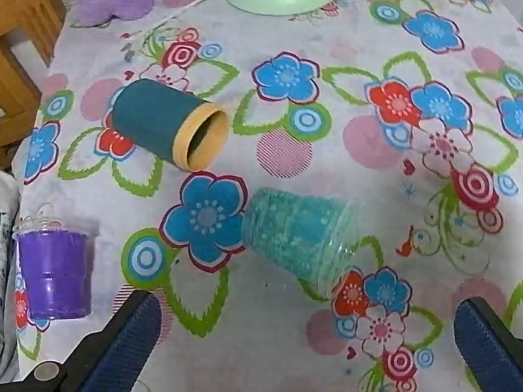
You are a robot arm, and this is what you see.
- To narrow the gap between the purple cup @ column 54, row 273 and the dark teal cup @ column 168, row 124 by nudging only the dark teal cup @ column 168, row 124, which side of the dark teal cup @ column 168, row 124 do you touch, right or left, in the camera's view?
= right
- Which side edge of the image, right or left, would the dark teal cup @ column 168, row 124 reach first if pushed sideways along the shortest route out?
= left
